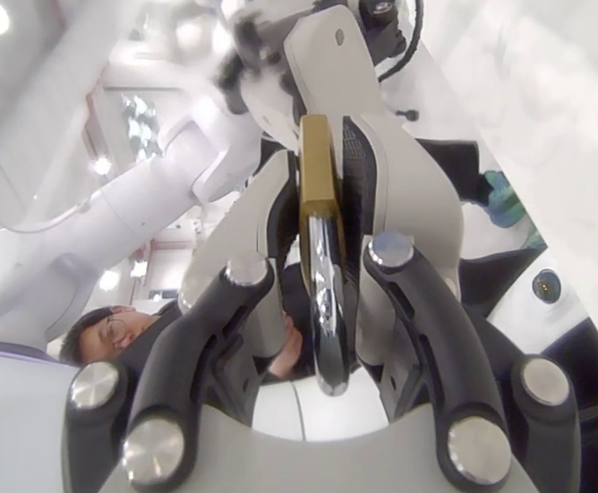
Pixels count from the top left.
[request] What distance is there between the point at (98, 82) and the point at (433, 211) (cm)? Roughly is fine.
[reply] About 547cm.
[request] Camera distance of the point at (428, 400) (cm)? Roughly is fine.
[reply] About 8cm.
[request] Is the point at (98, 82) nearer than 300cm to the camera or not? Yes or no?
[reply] No.
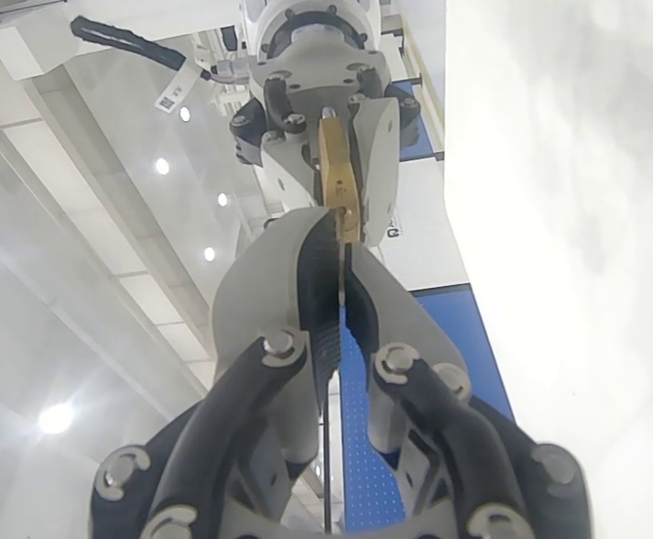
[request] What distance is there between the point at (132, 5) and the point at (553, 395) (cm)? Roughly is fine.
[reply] About 464cm.
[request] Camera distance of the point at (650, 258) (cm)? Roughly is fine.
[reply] About 23cm.
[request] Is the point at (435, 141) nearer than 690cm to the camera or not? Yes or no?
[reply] Yes.
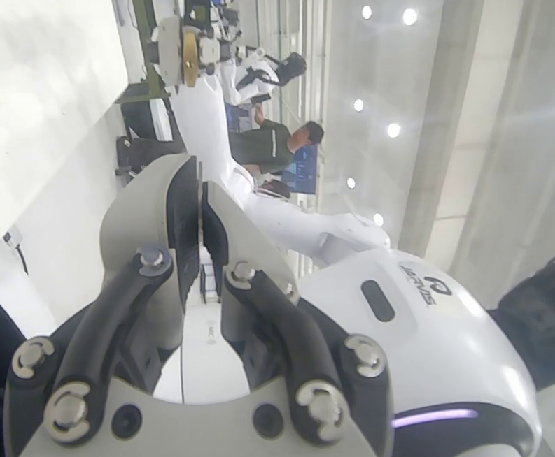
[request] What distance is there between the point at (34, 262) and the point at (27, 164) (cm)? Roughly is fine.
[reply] About 126cm.
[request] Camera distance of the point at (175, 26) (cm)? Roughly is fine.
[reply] About 26cm.
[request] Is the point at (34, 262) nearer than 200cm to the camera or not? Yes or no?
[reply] Yes.
